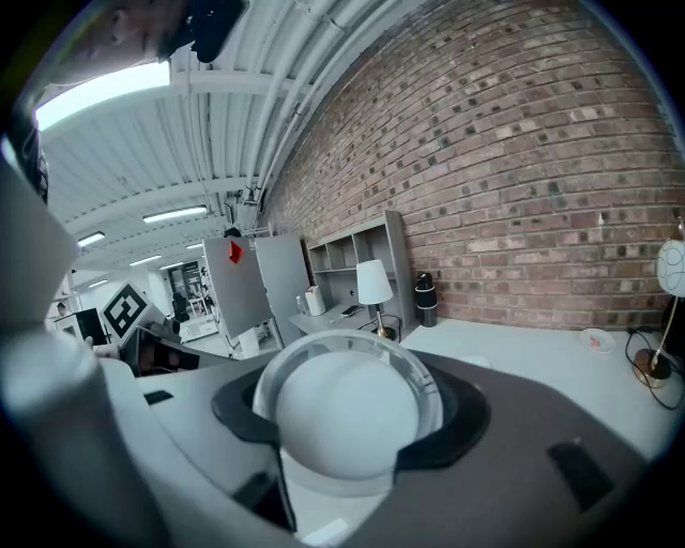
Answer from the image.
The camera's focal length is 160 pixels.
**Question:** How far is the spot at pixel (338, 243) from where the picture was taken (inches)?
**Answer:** Depth: 48.9in.

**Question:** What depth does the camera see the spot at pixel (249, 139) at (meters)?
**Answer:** That's 1.626m.

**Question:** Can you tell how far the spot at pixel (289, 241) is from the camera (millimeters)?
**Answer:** Its depth is about 1757mm.

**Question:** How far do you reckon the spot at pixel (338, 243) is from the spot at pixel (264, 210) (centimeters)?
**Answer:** Around 292.5cm, point to point.

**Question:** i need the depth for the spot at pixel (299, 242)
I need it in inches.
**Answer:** I'd say 71.8in.

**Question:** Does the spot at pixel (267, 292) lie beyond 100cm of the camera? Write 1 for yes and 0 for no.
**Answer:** 1

